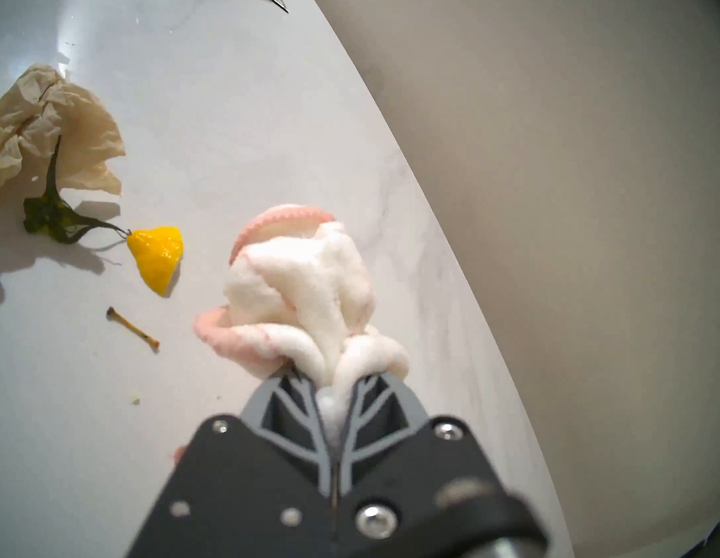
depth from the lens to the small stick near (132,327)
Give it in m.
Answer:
I'd say 0.133 m.
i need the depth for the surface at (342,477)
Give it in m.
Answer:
0.062 m from the camera.
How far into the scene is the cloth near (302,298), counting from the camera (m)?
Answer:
Somewhere near 0.097 m.
